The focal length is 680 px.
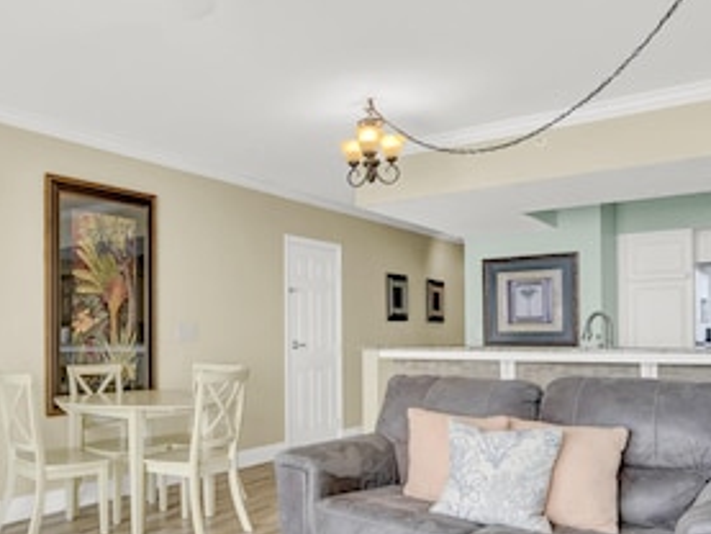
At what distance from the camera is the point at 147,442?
407 cm

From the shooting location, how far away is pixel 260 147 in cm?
500

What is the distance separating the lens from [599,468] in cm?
253

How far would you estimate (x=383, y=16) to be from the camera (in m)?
3.09

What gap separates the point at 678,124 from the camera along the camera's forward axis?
4346mm

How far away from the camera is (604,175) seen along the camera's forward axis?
462 cm

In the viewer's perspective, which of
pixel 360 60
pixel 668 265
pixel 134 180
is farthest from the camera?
pixel 668 265

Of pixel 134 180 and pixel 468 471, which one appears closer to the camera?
pixel 468 471

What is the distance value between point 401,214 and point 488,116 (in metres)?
1.25

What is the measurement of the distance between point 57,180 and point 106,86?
2.81ft

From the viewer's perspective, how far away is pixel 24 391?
3.54 meters

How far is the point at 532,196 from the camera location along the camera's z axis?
5.16 metres

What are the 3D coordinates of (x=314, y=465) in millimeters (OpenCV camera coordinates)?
(-175, 791, 2650)

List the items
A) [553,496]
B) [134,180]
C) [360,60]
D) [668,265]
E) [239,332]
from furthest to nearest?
[668,265] → [239,332] → [134,180] → [360,60] → [553,496]

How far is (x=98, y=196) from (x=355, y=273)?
3395 mm

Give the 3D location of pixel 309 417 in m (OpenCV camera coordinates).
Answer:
(-0.47, 1.44, 6.42)

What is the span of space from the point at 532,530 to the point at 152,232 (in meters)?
3.38

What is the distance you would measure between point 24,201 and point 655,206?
5498 mm

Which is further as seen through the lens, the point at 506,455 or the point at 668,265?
the point at 668,265

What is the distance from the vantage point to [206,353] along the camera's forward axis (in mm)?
5217

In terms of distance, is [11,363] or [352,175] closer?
[11,363]

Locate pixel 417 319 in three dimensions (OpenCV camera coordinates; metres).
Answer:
(0.66, 0.67, 8.49)

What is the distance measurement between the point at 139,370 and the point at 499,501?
2.93m
